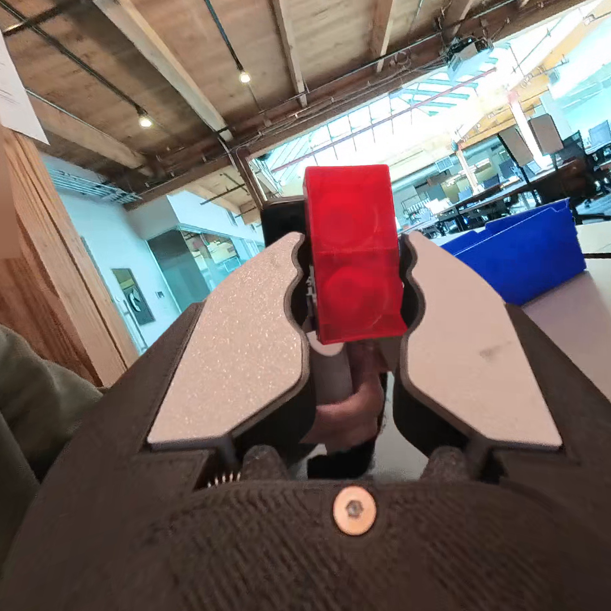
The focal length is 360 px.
Q1. Which is at less depth: the spot at (604, 387) or the spot at (117, 323)?
A1. spot at (604, 387)

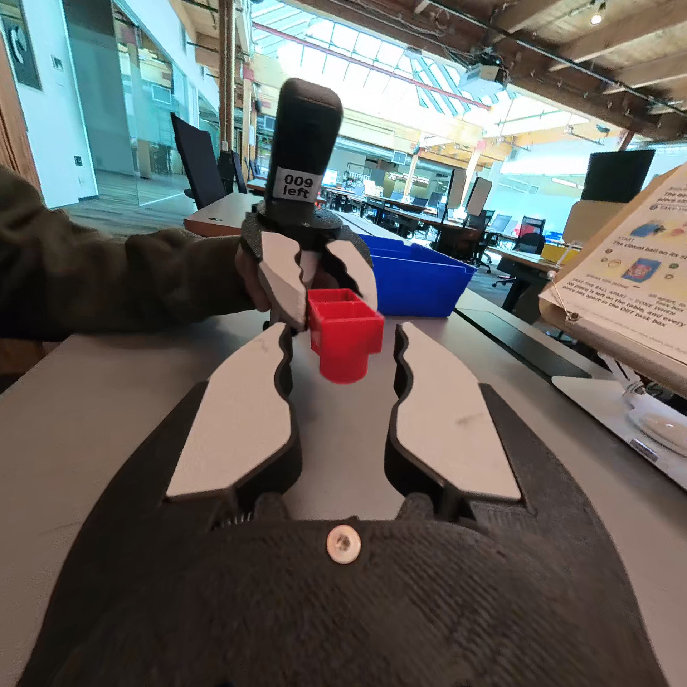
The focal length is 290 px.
Q2. Which is at less depth: the spot at (96, 448) or the spot at (511, 85)?
A2. spot at (96, 448)

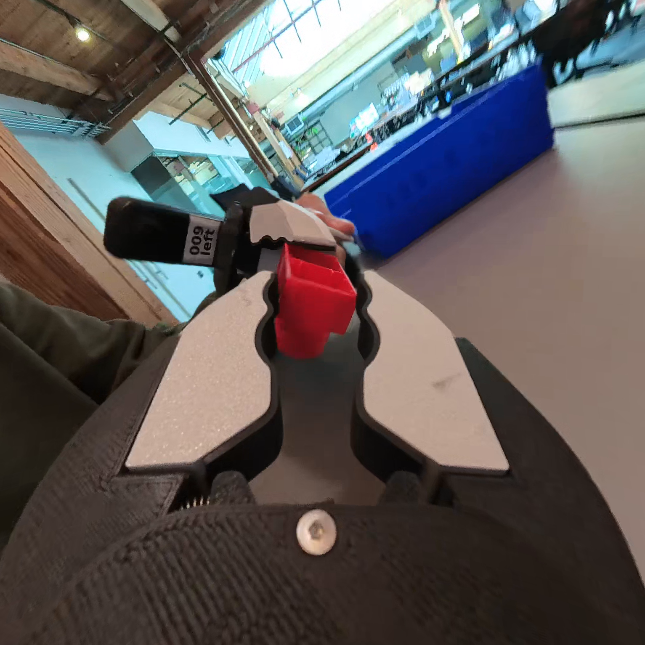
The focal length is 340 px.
Q3. Which is at less depth: the spot at (516, 424) or the spot at (75, 143)?
A3. spot at (516, 424)

